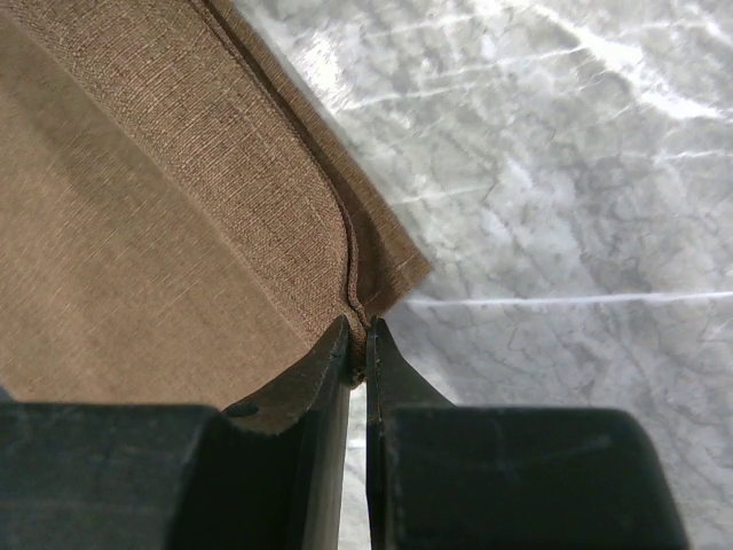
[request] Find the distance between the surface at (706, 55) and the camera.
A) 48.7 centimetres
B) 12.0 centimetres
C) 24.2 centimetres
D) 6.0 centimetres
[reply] B
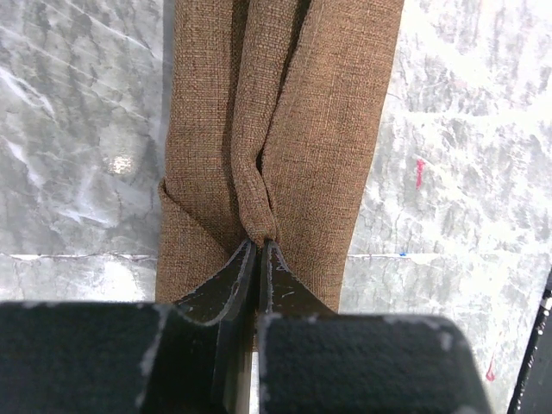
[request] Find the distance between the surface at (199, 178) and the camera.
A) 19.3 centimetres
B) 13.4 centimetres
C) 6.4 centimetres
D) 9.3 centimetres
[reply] B
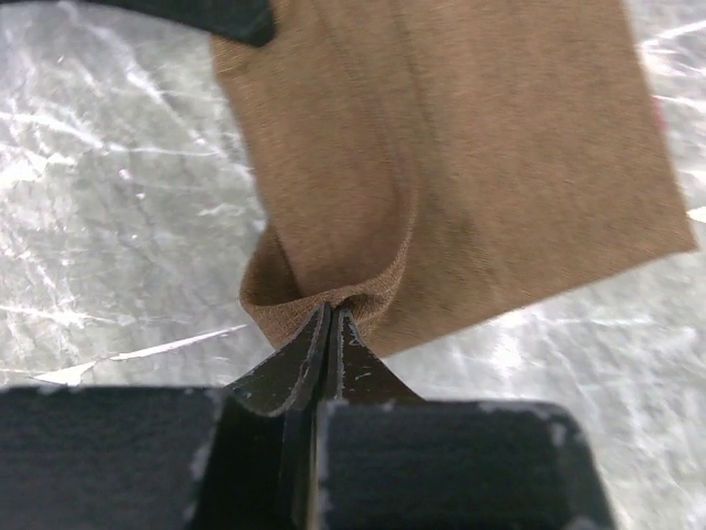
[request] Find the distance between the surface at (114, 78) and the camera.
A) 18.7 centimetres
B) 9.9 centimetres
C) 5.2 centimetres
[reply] A
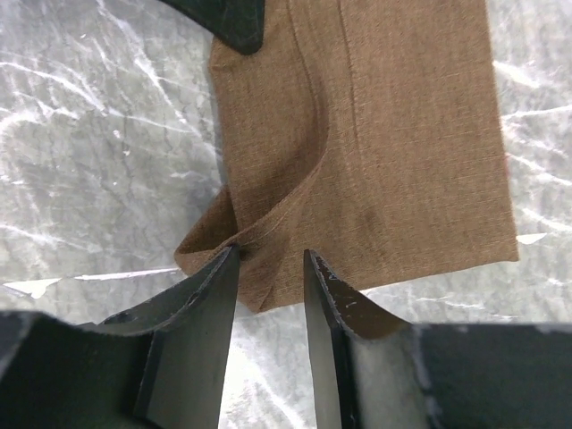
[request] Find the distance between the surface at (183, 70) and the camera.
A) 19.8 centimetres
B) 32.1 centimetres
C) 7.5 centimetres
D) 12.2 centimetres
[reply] A
